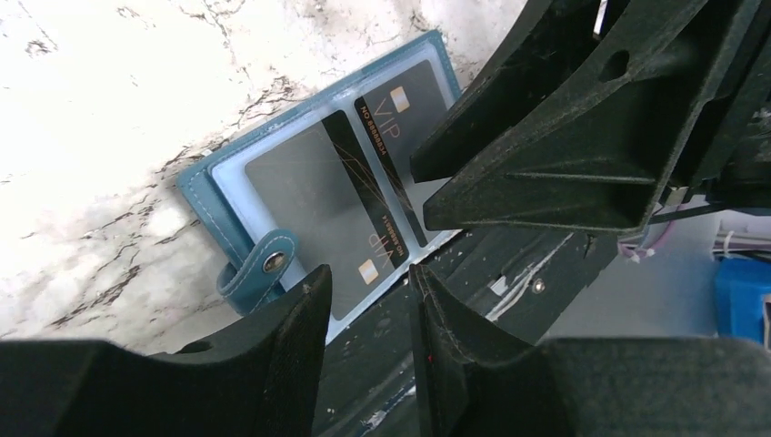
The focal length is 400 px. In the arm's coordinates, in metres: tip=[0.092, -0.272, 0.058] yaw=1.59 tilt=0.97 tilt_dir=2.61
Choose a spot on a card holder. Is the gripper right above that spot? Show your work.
Card holder: pixel (250, 287)
Where the gripper would land: (321, 258)
Error right in the picture ≈ -0.036 m
Error up in the picture ≈ -0.005 m
Picture right, in the arm's axes = (cos(yaw), sin(yaw)) = (cos(1.59), sin(1.59)) = (-0.019, 1.000)
Picture up, in the arm's axes = (-sin(yaw), cos(yaw)) = (-1.000, -0.019)
Move = error right × picture right + error up × picture up = -0.036 × (-0.019, 1.000) + (-0.005) × (-1.000, -0.019) = (0.006, -0.036) m
New position = tip + move = (0.092, -0.272) + (0.006, -0.036) = (0.098, -0.308) m
Length of the move = √(0.006² + (-0.036)²) = 0.036 m
Lined up (within 0.02 m)? 0.036 ≥ 0.02, so no
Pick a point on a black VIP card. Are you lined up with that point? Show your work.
Black VIP card: pixel (312, 177)
Where the gripper would land: (321, 258)
Error right in the picture ≈ -0.004 m
Error up in the picture ≈ 0.036 m
Picture right, in the arm's axes = (cos(yaw), sin(yaw)) = (cos(1.59), sin(1.59)) = (-0.019, 1.000)
Picture up, in the arm's axes = (-sin(yaw), cos(yaw)) = (-1.000, -0.019)
Move = error right × picture right + error up × picture up = -0.004 × (-0.019, 1.000) + 0.036 × (-1.000, -0.019) = (-0.036, -0.005) m
New position = tip + move = (0.092, -0.272) + (-0.036, -0.005) = (0.056, -0.277) m
Length of the move = √((-0.036)² + (-0.005)²) = 0.036 m
Lined up (within 0.02 m)? 0.036 ≥ 0.02, so no
